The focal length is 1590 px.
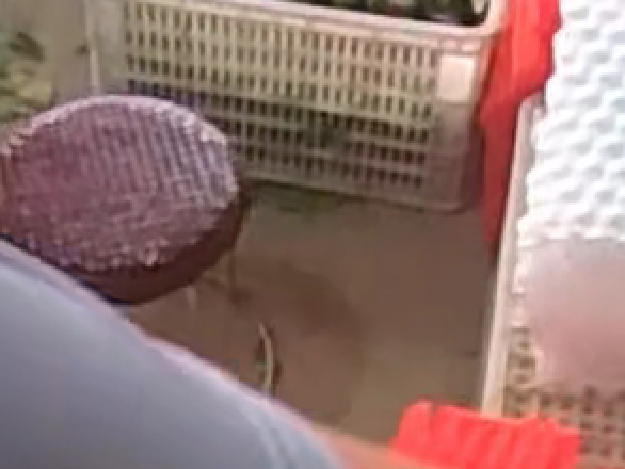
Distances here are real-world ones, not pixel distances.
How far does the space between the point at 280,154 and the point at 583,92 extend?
1.874 feet

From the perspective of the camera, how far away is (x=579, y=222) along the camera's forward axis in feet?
4.429

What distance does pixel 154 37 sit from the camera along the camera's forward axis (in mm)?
1773

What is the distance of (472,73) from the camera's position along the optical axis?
1767mm

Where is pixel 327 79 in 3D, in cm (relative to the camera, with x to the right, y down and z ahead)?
(1.7, -17.6, 181.1)

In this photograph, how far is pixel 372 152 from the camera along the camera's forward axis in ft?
6.268

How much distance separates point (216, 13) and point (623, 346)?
584 millimetres

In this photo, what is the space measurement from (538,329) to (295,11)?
1.575ft

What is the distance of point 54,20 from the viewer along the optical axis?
2.069 metres

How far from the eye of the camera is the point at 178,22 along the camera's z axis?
173.4 cm

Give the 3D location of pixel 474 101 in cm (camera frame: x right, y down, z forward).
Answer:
(18.2, -15.0, 180.7)

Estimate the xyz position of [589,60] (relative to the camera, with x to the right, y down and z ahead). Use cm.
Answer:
(24.9, -15.6, 144.9)

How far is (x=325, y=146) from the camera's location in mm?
1913

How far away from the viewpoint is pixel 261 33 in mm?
1738

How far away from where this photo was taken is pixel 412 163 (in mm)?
1900
